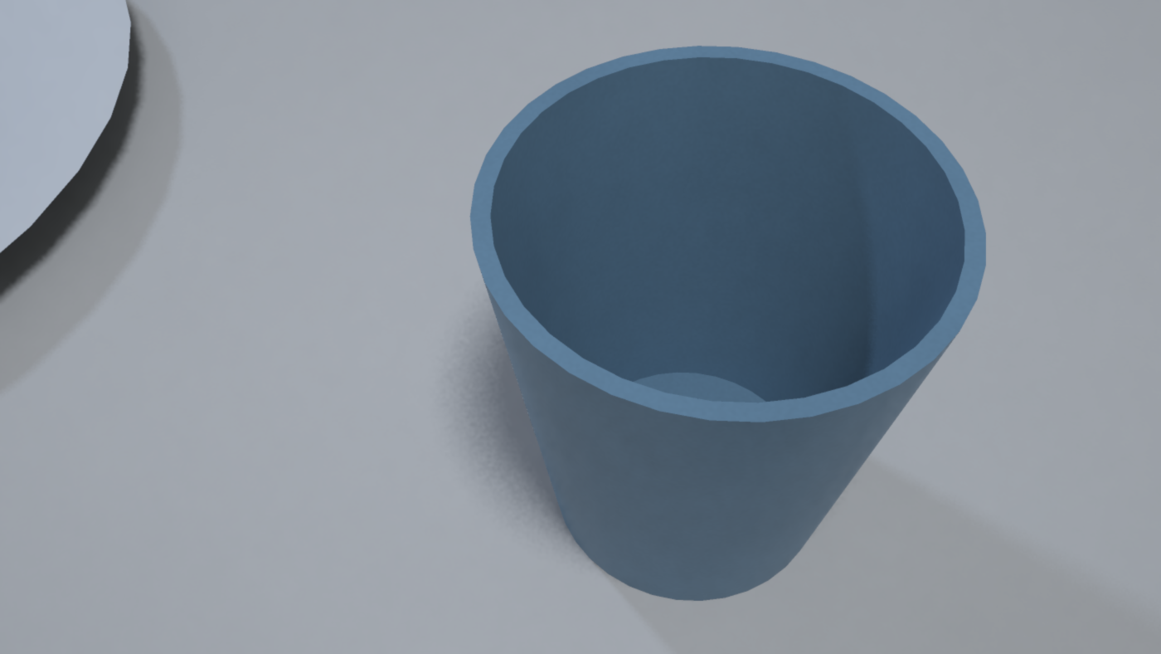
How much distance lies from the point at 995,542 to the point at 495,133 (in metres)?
0.155

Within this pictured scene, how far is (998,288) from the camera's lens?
262 mm

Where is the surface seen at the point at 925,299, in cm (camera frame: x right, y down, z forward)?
(5.4, -0.4, 17.8)

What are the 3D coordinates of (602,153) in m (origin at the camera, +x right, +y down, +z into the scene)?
(0.004, -0.030, 0.198)

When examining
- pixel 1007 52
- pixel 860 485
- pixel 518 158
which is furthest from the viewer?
pixel 1007 52

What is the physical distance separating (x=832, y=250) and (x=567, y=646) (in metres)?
0.086

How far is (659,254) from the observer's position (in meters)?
0.219

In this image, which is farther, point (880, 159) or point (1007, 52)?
point (1007, 52)

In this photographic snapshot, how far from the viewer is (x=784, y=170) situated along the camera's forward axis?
7.97 inches

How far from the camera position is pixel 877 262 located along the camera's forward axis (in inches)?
7.68

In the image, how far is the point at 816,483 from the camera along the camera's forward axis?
17.2 centimetres

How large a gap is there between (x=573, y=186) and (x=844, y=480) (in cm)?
6.7

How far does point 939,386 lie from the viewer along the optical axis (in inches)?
9.65

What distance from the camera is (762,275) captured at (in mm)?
219

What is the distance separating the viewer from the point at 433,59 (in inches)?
12.29

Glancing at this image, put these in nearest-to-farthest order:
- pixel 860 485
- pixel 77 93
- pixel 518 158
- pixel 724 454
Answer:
pixel 724 454 → pixel 518 158 → pixel 860 485 → pixel 77 93

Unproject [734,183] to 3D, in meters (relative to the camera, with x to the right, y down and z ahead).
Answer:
(0.028, -0.026, 0.208)

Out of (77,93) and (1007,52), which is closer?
(77,93)

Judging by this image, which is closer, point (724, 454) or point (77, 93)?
point (724, 454)

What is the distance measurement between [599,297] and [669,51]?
5.0cm

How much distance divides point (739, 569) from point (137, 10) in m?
0.238

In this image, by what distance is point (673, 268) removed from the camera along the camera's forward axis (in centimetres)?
22.2
